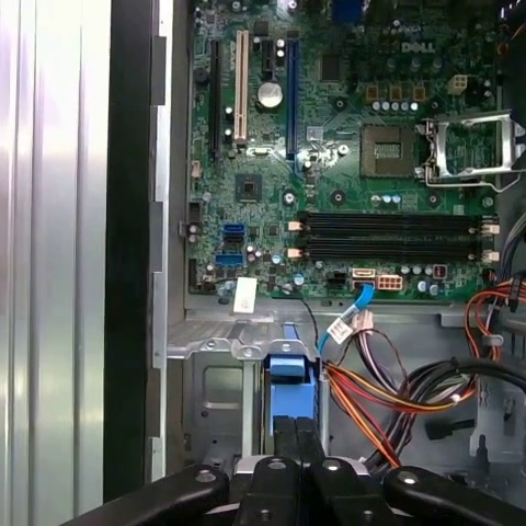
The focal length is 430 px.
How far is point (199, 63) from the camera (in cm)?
34.6
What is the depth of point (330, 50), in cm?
34.5
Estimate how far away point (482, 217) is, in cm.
33.1
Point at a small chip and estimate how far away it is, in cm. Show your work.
Pixel: (331, 63)
Edges: (330, 54), (330, 81)
Span in the image = 81 - 54 = 27 px
Physical span ≈ 2.2 cm
Distance = focal length * physical span / span in the image = 430 * 2.2 / 27 = 35.0 cm
